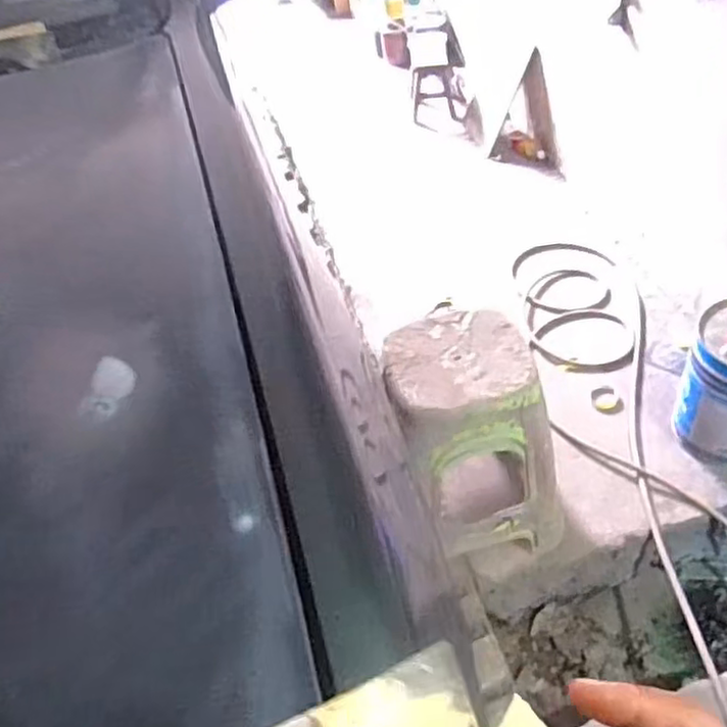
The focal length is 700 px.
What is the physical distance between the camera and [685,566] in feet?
5.526

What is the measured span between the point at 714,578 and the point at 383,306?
4.512ft

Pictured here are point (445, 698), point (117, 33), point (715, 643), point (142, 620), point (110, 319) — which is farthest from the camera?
point (715, 643)

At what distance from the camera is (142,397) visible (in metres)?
0.587

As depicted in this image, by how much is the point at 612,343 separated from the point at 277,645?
1.850m

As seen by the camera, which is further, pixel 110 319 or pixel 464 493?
pixel 464 493

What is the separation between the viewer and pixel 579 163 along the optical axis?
2.665 m

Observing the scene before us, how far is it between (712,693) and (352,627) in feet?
3.689

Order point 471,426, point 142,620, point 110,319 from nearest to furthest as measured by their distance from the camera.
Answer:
point 142,620 → point 110,319 → point 471,426

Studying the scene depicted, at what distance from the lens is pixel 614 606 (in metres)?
1.677

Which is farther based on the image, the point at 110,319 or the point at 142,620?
the point at 110,319

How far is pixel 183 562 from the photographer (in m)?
0.489

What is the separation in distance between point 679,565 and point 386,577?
1.412 meters

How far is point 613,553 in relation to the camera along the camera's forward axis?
62.98 inches

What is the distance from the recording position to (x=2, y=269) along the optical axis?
0.705 metres

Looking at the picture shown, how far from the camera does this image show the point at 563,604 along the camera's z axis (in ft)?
5.668

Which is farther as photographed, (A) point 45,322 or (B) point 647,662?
(B) point 647,662

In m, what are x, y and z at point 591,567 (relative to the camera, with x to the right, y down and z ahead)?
(0.563, 0.503, 1.612)

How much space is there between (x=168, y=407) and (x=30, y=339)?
0.144m

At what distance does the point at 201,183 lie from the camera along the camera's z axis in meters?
0.801

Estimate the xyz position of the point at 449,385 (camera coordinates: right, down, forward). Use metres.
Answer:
(0.172, 0.046, 1.334)

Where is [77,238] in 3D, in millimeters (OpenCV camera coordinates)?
(-267, -115, 743)

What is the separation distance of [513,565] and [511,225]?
1.533 m
